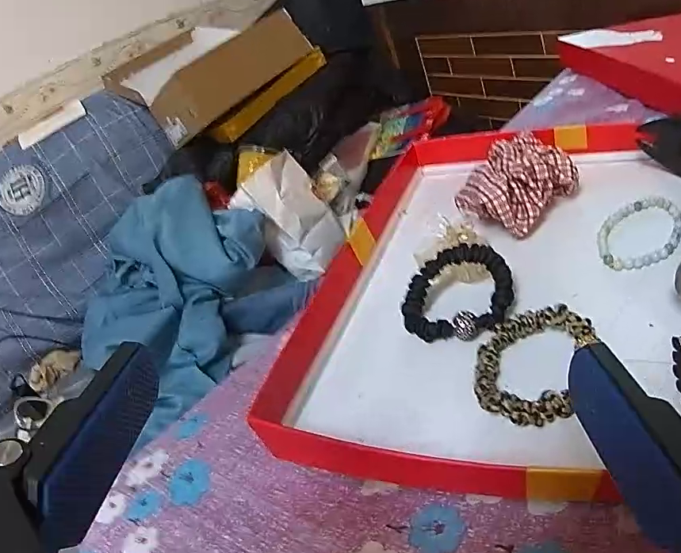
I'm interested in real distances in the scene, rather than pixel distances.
[request] Based on this photo, what's the distance between the point at (295, 466) and the point at (162, 544)?
[reply] Roughly 7.2 cm.
[request] Locate the checked scrunchie and estimate the distance from the camera (cm).
[reply] (514, 179), 27.0 cm
[request] Could you estimate how far the leopard scrunchie is from the camera?
[reply] Its depth is about 20.3 cm.
[request] Depth of the red tray at (314, 310) from the viewer?
[reply] Estimated at 24.7 cm.
[request] For the point at (189, 27) and the point at (225, 416), how much farther from the camera is the first?
[reply] The point at (189, 27) is 107.0 cm farther back.
